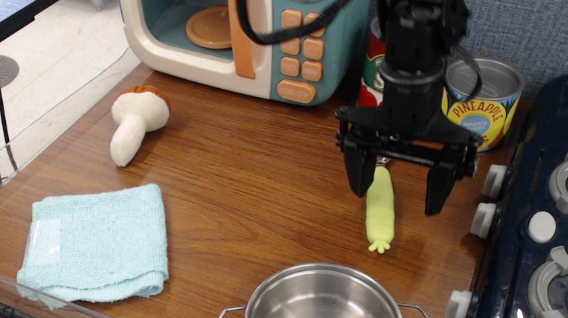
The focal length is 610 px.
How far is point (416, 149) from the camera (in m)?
0.426
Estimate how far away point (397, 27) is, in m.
0.364
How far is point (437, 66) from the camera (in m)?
0.383
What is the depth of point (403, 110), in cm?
39.9
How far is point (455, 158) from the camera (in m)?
0.409
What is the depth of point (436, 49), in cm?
37.1
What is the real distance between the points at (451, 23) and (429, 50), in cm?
1.9
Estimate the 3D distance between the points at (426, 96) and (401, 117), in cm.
2.3
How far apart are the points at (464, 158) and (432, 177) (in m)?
0.024
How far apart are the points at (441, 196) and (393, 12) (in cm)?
13.1
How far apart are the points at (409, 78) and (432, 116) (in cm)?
5.3
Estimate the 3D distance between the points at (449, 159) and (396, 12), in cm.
10.4
